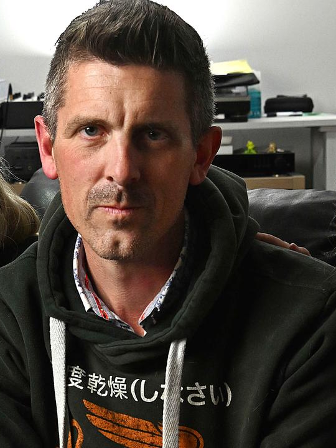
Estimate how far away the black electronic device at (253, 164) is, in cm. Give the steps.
Endpoints: (212, 164), (295, 160)
Actual span ≈ 34.1 cm
Span in the image = √((295 - 212)² + (164 - 160)²) = 83 px
Focal length ≈ 800 px
Distance = focal length × actual span / span in the image = 800 × 34.1 / 83 = 328.7 cm
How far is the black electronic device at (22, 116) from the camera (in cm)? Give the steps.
Endpoints: (1, 113), (42, 113)
Actual span ≈ 16.2 cm
Span in the image = 42 - 1 = 41 px
Distance = focal length × actual span / span in the image = 800 × 16.2 / 41 = 316.1 cm
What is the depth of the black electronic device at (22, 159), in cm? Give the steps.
Endpoints: (22, 141), (22, 181)
Actual span ≈ 16.2 cm
Span in the image = 181 - 141 = 40 px
Distance = focal length × actual span / span in the image = 800 × 16.2 / 40 = 324.0 cm
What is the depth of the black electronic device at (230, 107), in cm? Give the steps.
Endpoints: (215, 107), (250, 107)
Actual span ≈ 14.3 cm
Span in the image = 250 - 215 = 35 px
Distance = focal length × actual span / span in the image = 800 × 14.3 / 35 = 326.9 cm
